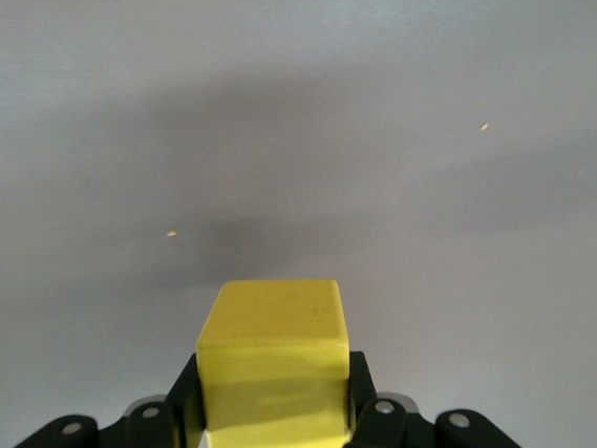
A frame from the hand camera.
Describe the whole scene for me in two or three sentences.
A yellow block sits at the bottom centre of the view, with black gripper parts fitted with silver screws on either side of it. Behind it is a plain grey surface with soft shadows. A couple of tiny yellowish specks are scattered on the surface.
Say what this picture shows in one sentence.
It shows a yellow block between the black parts of a gripper, in front of a mostly bare grey surface.
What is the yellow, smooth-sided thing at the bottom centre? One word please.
Block
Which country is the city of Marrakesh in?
Morocco
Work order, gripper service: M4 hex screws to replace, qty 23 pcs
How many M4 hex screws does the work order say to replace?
The work order says to replace 23 pcs.
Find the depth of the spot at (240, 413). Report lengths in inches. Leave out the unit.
5.5
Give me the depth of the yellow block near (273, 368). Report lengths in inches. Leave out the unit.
5.3
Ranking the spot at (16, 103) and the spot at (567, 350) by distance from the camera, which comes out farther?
spot at (567, 350)
